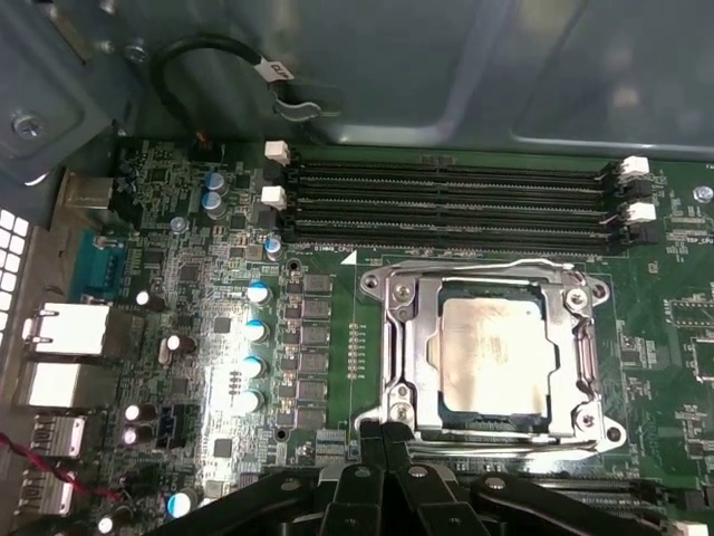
the socket at (x=408, y=354) camera depth:
6.7 in.
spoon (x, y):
No spoon in view.
